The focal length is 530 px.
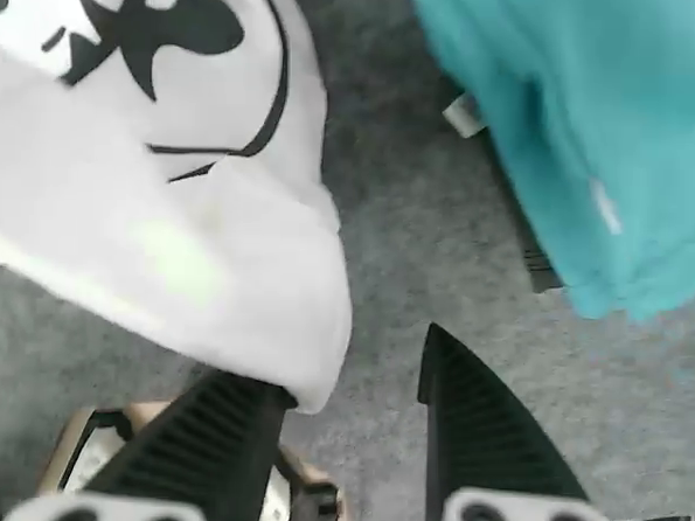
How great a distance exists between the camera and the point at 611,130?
152 millimetres

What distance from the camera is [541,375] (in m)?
0.26

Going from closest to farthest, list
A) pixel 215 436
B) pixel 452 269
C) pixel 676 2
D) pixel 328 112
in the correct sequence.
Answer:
pixel 215 436 < pixel 676 2 < pixel 328 112 < pixel 452 269

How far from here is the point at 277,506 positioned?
9.98 inches

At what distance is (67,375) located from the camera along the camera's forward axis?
240 millimetres

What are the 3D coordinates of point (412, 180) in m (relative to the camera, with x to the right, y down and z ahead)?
(0.028, -0.035, 0.228)

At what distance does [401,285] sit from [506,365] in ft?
0.23

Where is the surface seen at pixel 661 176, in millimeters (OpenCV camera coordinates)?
(99, -26, 166)

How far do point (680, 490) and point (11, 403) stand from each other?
0.35m

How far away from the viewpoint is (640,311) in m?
0.18

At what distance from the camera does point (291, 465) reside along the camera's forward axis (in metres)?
0.27

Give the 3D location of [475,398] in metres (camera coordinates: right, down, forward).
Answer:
(0.024, 0.026, 0.100)

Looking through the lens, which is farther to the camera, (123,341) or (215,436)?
(123,341)

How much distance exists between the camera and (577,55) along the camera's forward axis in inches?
5.32

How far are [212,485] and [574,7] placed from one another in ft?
0.43

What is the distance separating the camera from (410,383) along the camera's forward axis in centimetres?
25.7

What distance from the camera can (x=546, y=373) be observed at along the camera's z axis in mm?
262

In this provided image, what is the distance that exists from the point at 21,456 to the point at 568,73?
277 mm

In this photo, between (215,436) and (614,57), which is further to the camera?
(614,57)

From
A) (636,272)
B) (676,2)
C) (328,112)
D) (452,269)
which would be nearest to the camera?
(676,2)

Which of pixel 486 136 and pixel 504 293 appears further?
pixel 504 293

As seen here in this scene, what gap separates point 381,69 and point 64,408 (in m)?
0.21

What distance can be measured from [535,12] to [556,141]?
0.04 metres
